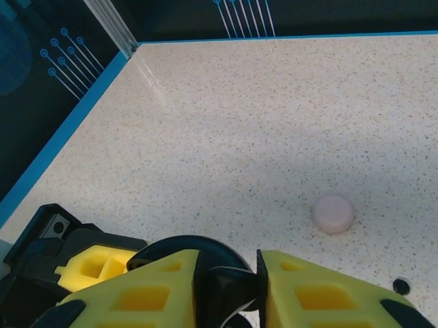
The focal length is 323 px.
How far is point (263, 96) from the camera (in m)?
0.580
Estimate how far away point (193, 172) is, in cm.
53.0
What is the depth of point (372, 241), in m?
0.374
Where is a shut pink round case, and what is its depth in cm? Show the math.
Position in the image: (333, 214)
Edges: (318, 200), (347, 229)
Apparent span = √((347 - 318)² + (229 - 200)²) = 41 px
Real span ≈ 4.9 cm
Depth = focal length · real span / apparent span = 323 · 4.9 / 41 = 38.6 cm
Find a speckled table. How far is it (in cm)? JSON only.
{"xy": [307, 111], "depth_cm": 52.4}
